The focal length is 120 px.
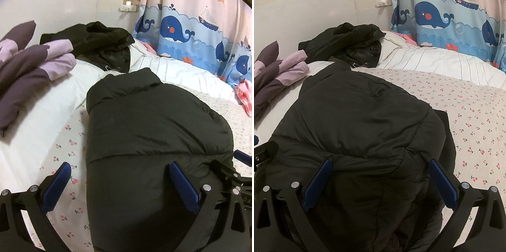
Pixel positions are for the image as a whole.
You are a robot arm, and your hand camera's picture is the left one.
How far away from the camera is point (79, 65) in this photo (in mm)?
415

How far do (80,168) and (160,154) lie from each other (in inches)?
6.28

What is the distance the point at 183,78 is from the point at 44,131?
74.7 cm

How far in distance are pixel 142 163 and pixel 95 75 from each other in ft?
1.432

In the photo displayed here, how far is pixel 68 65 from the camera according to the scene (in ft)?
0.906

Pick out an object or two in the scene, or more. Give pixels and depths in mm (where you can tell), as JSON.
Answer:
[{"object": "whale curtain", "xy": [197, 33]}, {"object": "black puffer jacket", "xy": [150, 124], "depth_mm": 148}]

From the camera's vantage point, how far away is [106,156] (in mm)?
131

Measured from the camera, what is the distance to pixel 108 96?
20.7 centimetres

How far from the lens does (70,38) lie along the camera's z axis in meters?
0.424

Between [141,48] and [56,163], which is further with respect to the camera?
[141,48]

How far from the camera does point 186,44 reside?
714mm

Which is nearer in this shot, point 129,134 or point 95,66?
point 129,134

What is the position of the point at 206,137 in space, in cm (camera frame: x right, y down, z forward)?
(11.4, 1.4, 14.0)

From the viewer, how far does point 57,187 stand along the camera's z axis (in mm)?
74

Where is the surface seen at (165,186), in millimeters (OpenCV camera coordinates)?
(39, 58, 102)

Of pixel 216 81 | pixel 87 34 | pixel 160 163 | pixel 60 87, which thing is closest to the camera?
pixel 160 163

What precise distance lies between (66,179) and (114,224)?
64mm

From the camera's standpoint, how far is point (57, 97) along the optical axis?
26.8 cm
